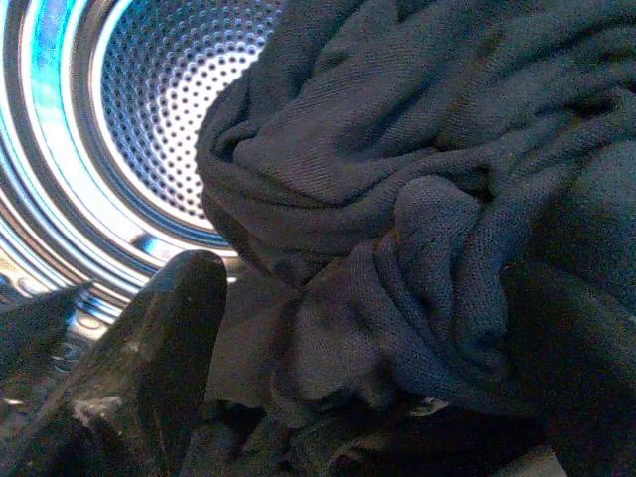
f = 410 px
[request] Judging from the image, how far is pixel (516,380) from pixel (424,47)?
A. 0.04 m
B. 0.08 m
[reply] B.
[request] how far apart pixel (612,440) and pixel (569,21)
A. 0.09 m
B. 0.05 m
[reply] A.
[request] So which is further, pixel (269,65) or pixel (569,21)?
A. pixel (569,21)
B. pixel (269,65)
[reply] B.
[request] Let me know the depth of pixel (516,380).
A. 0.04 m
B. 0.06 m
C. 0.09 m
[reply] C.
[request] dist pixel (602,277) to pixel (568,351)?
A. 0.03 m
B. 0.02 m
[reply] B.
[request] quick check: pixel (568,351) or pixel (424,47) closer to cam?
A. pixel (424,47)
B. pixel (568,351)
[reply] B.
[request] Camera-to-pixel (612,440) range?
A. 0.04 m
B. 0.06 m
[reply] B.
[request] What is the distance between the camera and pixel (602,277)?
A. 0.08 m
B. 0.04 m
[reply] A.
